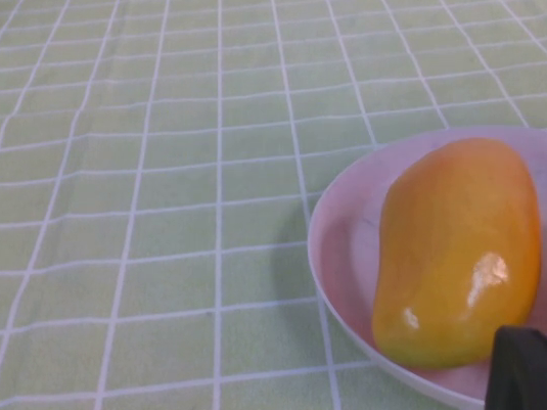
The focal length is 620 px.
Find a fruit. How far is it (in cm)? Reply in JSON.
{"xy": [461, 233], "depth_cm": 23.4}
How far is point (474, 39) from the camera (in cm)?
48.1
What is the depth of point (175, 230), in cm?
33.6
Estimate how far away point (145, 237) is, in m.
0.333
